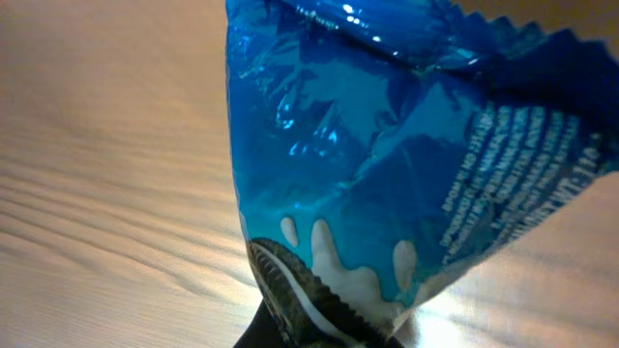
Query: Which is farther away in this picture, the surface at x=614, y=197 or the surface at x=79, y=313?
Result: It would be the surface at x=79, y=313.
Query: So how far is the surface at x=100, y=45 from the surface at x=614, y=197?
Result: They're about 0.260 meters apart.
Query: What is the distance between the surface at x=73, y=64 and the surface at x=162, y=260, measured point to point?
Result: It comes to 0.133 meters.
